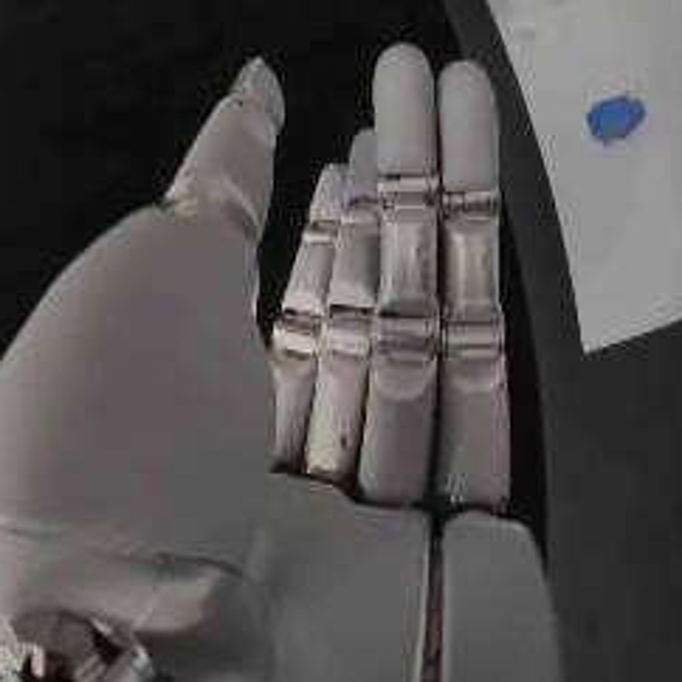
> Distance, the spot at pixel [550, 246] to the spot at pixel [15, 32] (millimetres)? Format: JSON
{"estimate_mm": 1486}
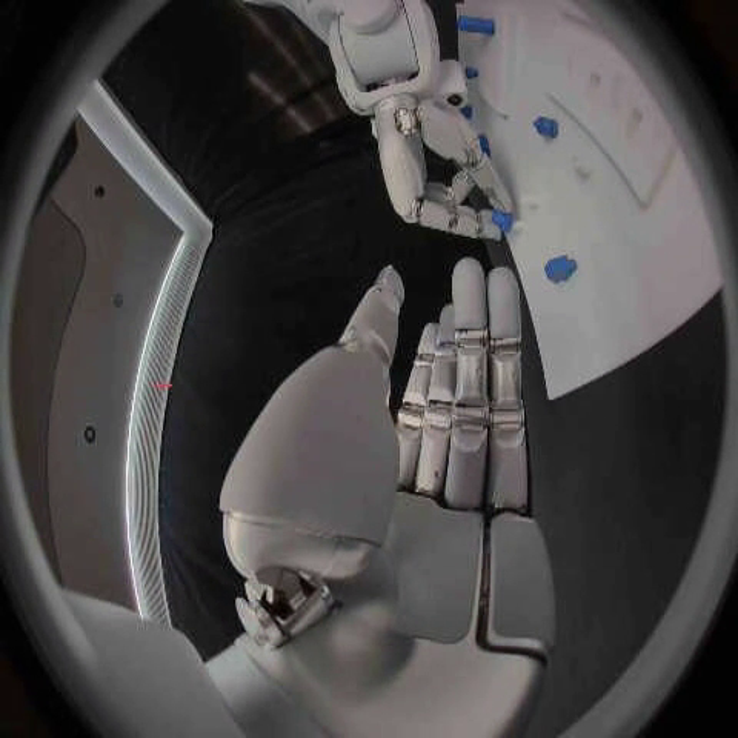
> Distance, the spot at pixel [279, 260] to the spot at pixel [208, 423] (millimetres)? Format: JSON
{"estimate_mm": 770}
